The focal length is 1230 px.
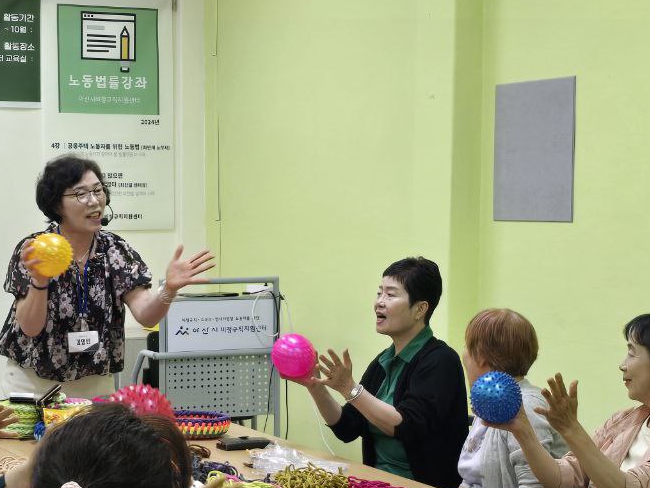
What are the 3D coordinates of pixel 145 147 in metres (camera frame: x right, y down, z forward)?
(-1.11, -0.59, 7.69)

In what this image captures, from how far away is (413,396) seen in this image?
4108 millimetres

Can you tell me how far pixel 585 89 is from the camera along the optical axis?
5104 millimetres

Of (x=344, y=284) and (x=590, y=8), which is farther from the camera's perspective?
(x=344, y=284)

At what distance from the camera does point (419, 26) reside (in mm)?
5871

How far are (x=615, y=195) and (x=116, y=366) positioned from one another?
208cm

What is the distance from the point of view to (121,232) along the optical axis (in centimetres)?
762

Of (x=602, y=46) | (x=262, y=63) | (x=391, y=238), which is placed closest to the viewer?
(x=602, y=46)

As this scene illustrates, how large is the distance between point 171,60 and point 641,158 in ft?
12.4

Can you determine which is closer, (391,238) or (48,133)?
(391,238)

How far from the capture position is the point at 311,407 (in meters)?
6.96

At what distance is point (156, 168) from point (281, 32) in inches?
49.5

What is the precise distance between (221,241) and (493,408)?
186 inches

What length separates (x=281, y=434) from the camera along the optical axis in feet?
23.5

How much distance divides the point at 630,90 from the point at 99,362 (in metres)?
2.30

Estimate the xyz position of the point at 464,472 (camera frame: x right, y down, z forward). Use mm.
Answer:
(436, 713, 3822)

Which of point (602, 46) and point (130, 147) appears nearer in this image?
point (602, 46)

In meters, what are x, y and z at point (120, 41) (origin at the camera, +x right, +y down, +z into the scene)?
(-1.25, -1.23, 7.63)

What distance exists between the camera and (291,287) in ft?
23.1

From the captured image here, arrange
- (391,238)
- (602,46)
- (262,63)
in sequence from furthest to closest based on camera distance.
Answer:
(262,63)
(391,238)
(602,46)

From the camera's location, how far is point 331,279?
21.9 ft

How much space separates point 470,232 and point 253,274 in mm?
2096

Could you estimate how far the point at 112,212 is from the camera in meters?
7.40
